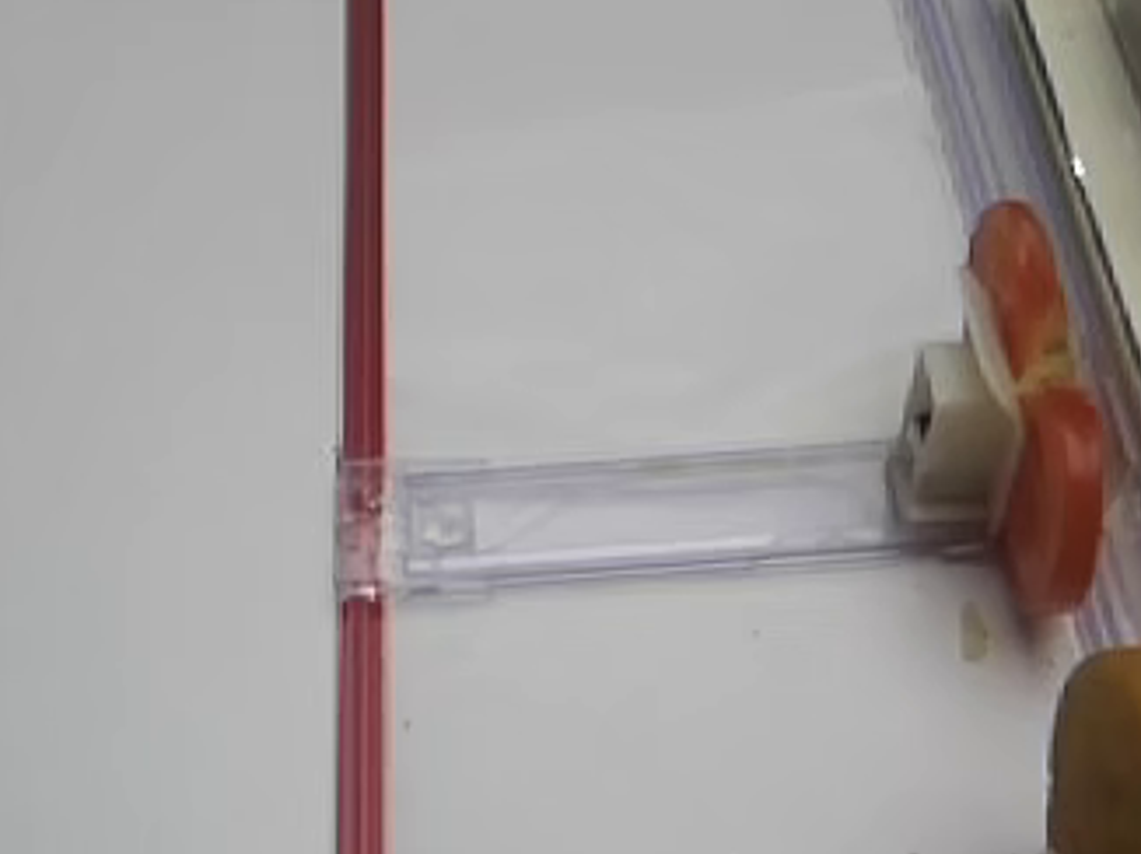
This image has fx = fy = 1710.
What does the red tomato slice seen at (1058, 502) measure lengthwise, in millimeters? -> roughly 48mm
